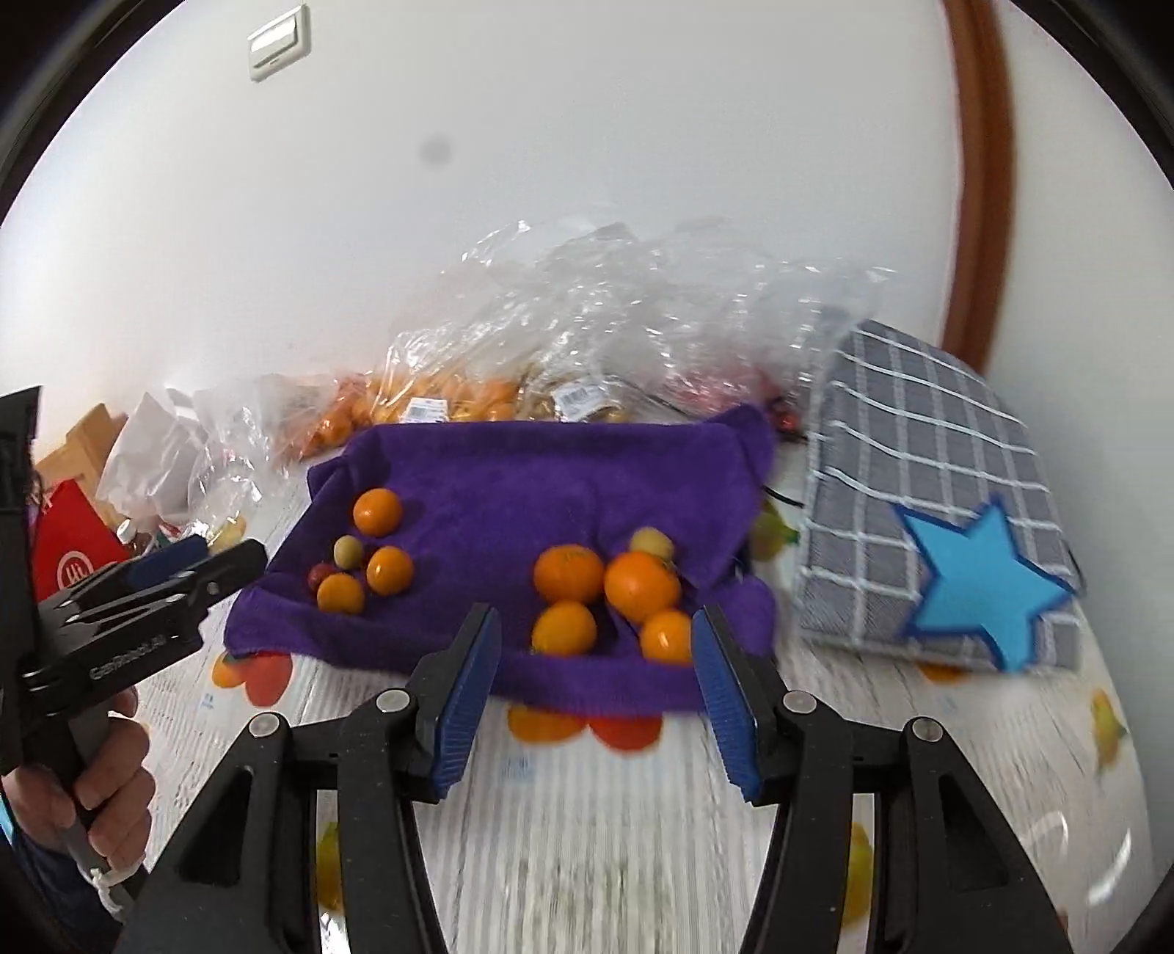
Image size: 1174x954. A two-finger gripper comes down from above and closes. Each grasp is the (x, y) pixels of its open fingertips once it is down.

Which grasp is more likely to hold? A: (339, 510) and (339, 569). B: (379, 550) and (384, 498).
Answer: B

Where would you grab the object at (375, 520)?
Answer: [[353, 531], [414, 514]]

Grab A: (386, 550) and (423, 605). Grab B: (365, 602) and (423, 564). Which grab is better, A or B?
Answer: A

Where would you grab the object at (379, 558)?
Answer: [[362, 573], [439, 570]]

